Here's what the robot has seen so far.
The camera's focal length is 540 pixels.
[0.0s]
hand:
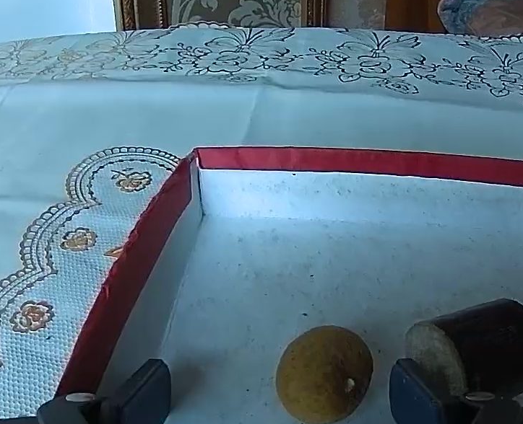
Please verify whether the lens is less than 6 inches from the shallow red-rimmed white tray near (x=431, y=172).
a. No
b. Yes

a.

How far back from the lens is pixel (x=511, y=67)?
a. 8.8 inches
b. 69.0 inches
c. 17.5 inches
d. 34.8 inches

c.

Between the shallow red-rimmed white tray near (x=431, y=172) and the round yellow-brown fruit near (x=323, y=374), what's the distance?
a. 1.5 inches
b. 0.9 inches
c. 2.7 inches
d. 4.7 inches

d.

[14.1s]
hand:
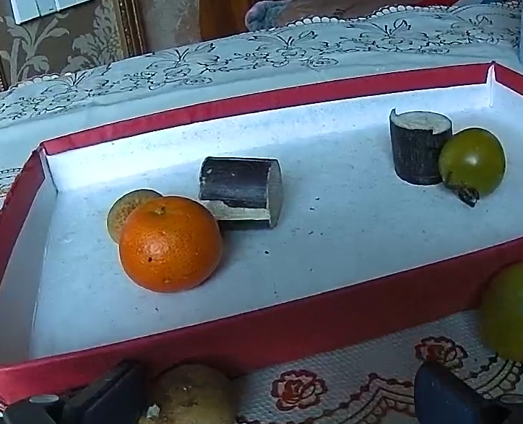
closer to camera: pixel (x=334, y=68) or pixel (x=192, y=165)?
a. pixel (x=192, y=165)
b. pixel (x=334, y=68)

a.

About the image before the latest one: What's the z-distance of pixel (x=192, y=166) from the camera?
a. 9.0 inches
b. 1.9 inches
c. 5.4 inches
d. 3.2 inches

a.

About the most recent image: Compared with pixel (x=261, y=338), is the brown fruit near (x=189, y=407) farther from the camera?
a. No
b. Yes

a.

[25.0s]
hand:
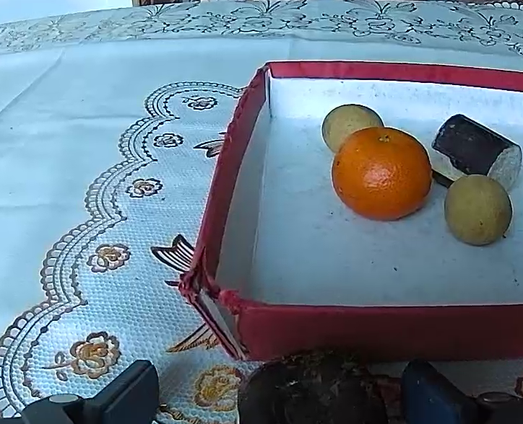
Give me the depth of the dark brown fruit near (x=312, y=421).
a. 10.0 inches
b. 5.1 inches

b.

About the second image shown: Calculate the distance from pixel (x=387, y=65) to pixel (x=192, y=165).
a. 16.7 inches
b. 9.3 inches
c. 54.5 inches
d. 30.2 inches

b.

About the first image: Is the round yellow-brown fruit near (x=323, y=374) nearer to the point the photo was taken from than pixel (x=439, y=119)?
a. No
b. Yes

b.

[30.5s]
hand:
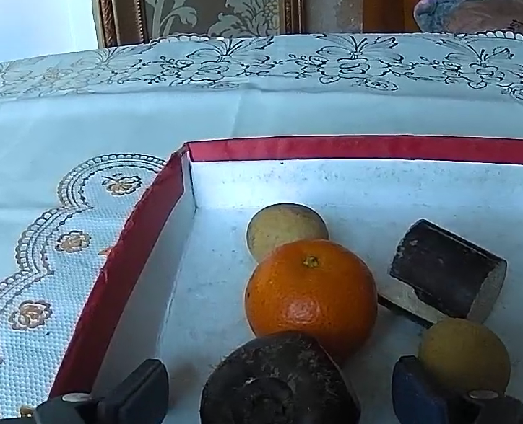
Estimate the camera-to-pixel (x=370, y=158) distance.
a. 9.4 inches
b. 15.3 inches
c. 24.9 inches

a.

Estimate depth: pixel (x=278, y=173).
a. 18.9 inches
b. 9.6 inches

b.

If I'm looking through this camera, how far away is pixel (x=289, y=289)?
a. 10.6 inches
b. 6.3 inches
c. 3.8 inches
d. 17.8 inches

b.

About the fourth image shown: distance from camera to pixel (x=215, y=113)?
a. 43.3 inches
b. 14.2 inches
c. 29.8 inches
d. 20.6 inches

b.

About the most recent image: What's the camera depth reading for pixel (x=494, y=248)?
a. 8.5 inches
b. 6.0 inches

a.

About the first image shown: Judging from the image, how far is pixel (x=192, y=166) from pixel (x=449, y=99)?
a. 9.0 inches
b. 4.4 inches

a.

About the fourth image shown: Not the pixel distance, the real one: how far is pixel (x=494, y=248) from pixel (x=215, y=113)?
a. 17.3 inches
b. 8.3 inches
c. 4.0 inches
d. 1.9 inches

b.

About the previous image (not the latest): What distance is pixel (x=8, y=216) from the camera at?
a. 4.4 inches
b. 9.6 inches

b.

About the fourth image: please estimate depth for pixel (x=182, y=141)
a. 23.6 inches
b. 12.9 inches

b.

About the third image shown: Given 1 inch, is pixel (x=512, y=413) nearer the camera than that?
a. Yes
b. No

b.

